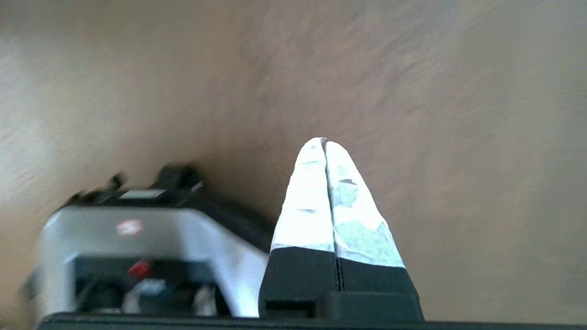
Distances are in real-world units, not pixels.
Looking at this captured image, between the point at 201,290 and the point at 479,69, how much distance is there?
706 mm

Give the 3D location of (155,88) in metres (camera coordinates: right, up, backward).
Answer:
(-0.319, 0.179, -0.674)

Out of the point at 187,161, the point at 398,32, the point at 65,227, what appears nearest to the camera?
the point at 65,227

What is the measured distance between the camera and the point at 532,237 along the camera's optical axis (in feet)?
2.469

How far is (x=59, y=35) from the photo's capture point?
2.121 feet

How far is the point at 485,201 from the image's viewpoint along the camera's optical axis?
725mm

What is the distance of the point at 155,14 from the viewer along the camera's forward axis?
2.043ft

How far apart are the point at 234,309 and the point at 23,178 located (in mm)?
680

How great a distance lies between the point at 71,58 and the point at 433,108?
81.6 cm

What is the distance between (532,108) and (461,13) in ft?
0.869

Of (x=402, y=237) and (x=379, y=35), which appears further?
(x=402, y=237)

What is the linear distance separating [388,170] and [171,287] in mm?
521

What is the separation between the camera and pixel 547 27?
58.3 cm

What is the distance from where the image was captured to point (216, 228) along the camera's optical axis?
0.484m

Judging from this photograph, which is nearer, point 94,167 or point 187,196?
point 187,196

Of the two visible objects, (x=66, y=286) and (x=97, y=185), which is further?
(x=97, y=185)

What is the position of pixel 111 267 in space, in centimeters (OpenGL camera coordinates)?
(-33.2, -18.2, -53.1)

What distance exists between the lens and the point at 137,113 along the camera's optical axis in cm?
69.6

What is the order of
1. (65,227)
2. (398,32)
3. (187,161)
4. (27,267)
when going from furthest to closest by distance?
1. (27,267)
2. (187,161)
3. (398,32)
4. (65,227)

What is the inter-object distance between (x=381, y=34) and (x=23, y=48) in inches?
31.05

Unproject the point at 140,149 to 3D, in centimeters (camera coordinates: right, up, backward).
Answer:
(-37.9, 4.3, -72.5)

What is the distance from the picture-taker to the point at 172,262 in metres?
0.517

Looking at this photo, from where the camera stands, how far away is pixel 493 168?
27.34 inches
